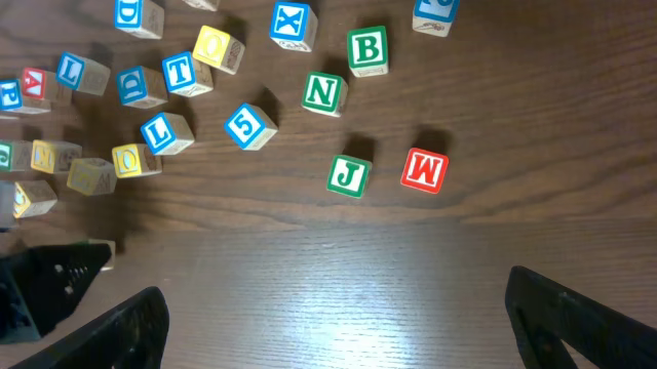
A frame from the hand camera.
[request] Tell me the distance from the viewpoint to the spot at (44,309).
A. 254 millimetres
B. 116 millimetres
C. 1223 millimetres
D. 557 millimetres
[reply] A.
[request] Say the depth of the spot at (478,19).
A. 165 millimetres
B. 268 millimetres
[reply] B.
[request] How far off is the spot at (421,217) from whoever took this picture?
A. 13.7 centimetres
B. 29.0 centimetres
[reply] B.
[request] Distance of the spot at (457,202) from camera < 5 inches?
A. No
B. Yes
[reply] A.
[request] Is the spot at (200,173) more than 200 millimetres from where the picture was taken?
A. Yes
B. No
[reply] A.
